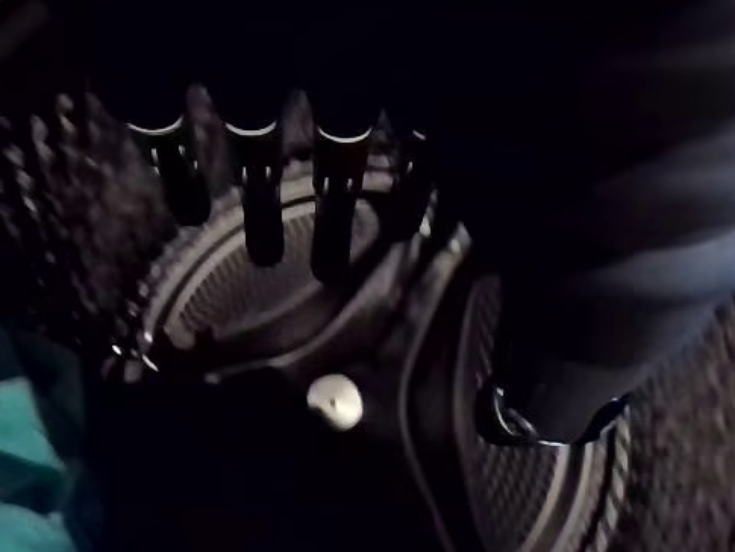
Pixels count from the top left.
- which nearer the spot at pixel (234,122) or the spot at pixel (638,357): The spot at pixel (638,357)
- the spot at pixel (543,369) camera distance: 3.4 inches
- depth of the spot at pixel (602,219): 2.3 inches
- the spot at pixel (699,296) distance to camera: 2.5 inches
